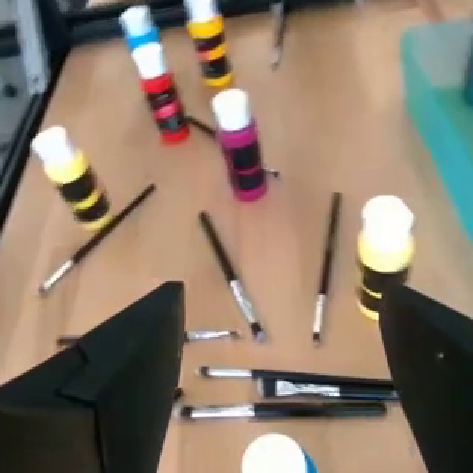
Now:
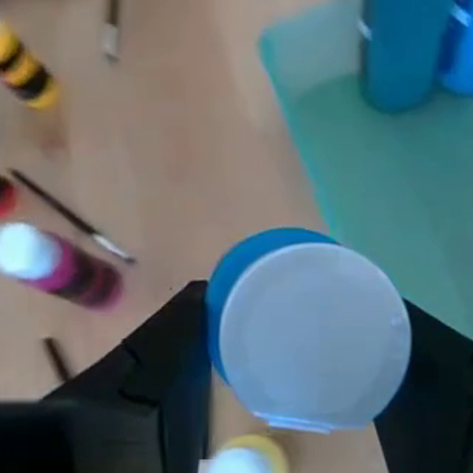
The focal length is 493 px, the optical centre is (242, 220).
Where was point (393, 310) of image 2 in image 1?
moved
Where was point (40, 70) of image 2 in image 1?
[227, 59]
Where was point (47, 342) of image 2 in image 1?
[201, 214]
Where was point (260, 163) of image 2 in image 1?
[381, 132]
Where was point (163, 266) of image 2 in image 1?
[300, 182]
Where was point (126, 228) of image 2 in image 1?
[273, 159]
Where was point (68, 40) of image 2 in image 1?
[243, 55]
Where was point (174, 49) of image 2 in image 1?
[322, 67]
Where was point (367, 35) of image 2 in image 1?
out of view
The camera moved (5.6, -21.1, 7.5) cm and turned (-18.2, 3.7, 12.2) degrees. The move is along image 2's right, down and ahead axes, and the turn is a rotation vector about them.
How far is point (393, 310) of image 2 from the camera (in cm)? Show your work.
Match in image 1: it moved, so can't triangulate
Depth by eye ≈ 6.4 cm
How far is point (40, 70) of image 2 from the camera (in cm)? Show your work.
Match in image 1: (227, 59)
Lens distortion: small
With the camera's turn undone = (227, 59) rotated by (18.2, -3.7, -12.2) degrees = (131, -130)
Shift in y = -130 - 70 = -200 px
Pixels from centre = -130 - 220 = -350 px
Depth = (focal length · move down - pixels from centre · move ahead) / shift = (493 · (-21.1) - (-350) · 7.5) / (-200) = (-10402.3 - (-2625)) / (-200) = -7777.3 / (-200) = 38.9 cm
